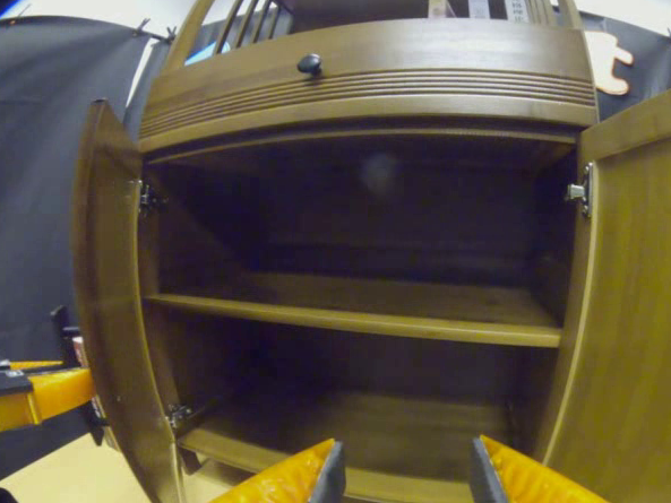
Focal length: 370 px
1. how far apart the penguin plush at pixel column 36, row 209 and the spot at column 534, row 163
not in this picture
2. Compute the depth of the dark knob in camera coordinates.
approximately 13.6 inches
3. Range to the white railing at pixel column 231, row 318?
not in frame
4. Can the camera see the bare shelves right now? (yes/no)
yes
